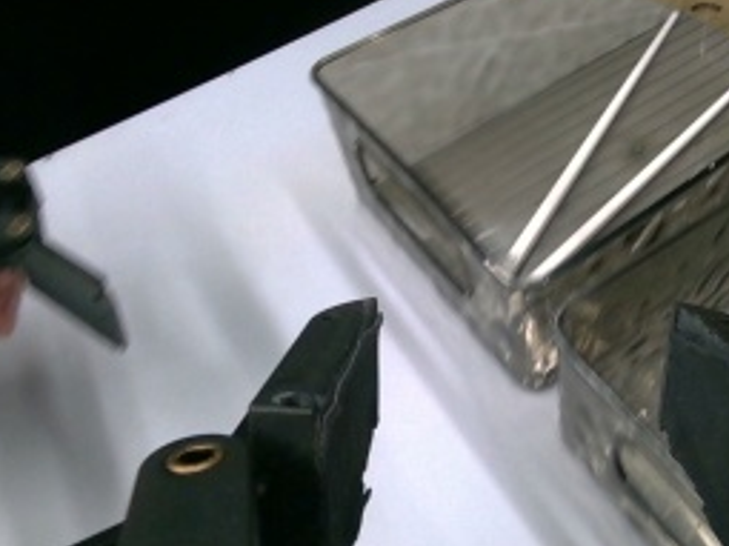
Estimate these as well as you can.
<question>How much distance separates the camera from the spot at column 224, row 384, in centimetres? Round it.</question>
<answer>Somewhere near 29 cm.</answer>
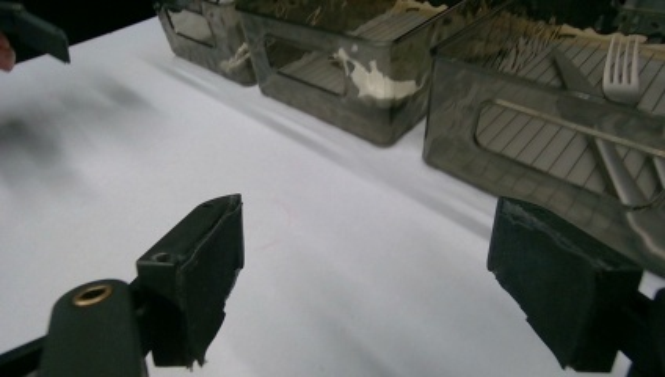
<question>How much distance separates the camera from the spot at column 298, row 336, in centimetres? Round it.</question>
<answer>Somewhere near 16 cm.</answer>
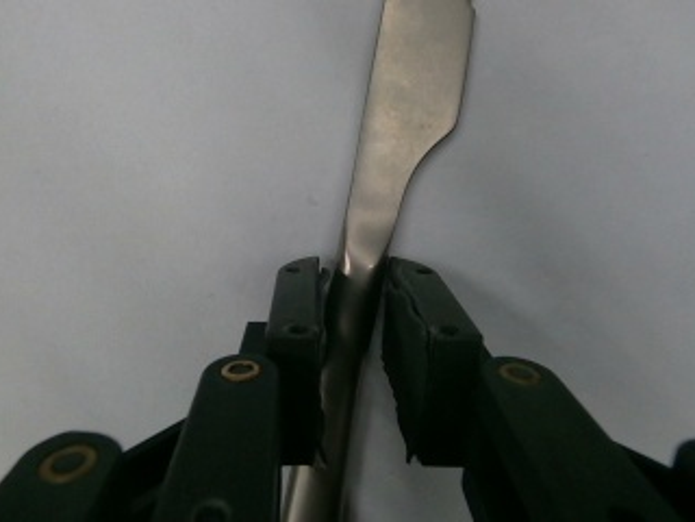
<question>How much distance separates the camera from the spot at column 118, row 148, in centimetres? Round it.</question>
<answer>Somewhere near 10 cm.</answer>
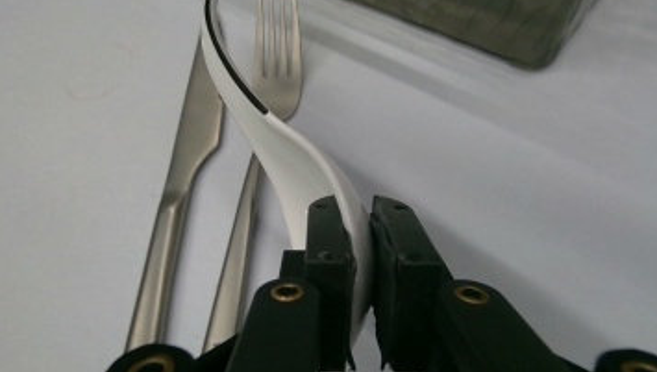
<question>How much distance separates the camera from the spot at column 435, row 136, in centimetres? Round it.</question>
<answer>Somewhere near 16 cm.</answer>
